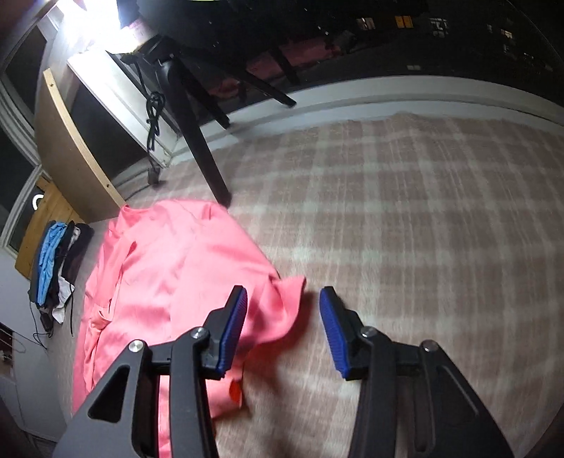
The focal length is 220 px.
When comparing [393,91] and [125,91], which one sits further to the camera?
[125,91]

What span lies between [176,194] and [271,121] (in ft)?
0.506

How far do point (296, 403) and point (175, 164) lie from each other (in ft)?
1.175

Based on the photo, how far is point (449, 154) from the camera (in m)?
0.118

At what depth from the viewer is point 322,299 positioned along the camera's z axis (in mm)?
101

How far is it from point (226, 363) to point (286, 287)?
0.063m

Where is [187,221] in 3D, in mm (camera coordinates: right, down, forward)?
(-91, -14, 198)

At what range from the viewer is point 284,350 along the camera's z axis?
0.108m

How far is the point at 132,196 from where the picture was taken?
36.4 cm

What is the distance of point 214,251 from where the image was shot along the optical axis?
15.8cm

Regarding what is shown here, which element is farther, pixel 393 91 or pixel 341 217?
pixel 393 91

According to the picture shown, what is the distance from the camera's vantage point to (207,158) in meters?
0.178

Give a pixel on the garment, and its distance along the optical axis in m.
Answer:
(169, 282), 0.166 m

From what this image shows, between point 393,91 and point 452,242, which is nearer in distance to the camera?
point 452,242

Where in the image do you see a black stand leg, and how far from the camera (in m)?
(197, 141), 0.168 m

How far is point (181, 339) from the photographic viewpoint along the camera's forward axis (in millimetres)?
67

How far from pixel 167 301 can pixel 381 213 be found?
0.173 meters

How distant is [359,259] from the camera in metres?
0.116

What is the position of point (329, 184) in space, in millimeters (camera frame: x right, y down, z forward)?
(35, -37, 153)
